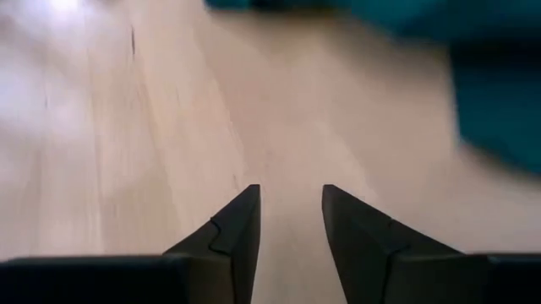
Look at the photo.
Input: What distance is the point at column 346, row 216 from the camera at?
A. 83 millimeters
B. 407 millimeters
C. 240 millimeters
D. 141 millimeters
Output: A. 83 millimeters
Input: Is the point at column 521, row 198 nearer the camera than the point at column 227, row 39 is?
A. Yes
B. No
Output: A. Yes
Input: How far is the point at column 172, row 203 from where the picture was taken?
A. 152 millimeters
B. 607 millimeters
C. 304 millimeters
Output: A. 152 millimeters
